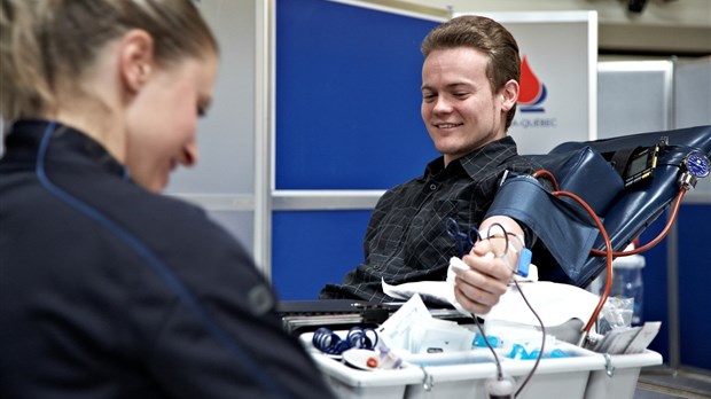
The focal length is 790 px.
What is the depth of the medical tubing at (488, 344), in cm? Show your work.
Opposite edges: (476, 315), (501, 380)
Actual size ≈ 10.7 cm
Size in the image = sqrt((501 - 476)^2 + (380 - 315)^2) = 70 px
Distance = focal length * actual size / size in the image = 790 * 10.7 / 70 = 120.8 cm
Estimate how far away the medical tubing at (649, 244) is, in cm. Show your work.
Opposite edges: (593, 254), (686, 189)
Actual size ≈ 25.5 cm
Size in the image = sqrt((686 - 593)^2 + (254 - 189)^2) = 113 px
Distance = focal length * actual size / size in the image = 790 * 25.5 / 113 = 178.3 cm
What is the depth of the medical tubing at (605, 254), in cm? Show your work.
Opposite edges: (560, 190), (587, 336)
Actual size ≈ 29.7 cm
Size in the image = sqrt((587 - 560)^2 + (336 - 190)^2) = 148 px
Distance = focal length * actual size / size in the image = 790 * 29.7 / 148 = 158.5 cm
